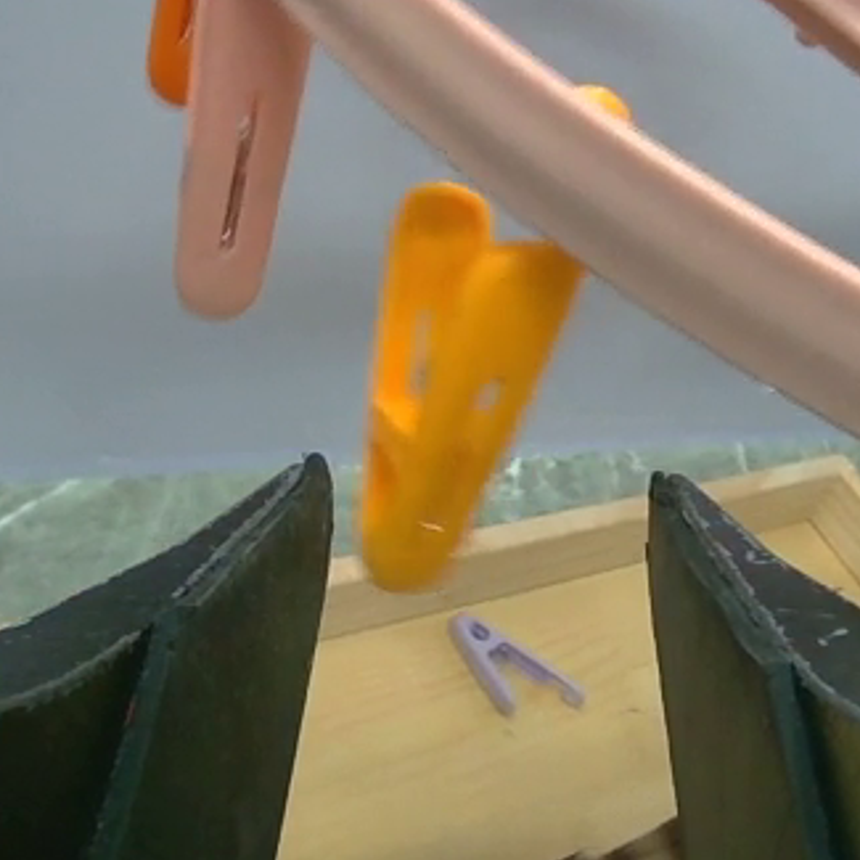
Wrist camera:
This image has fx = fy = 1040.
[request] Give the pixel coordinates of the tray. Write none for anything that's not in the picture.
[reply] x=414, y=824
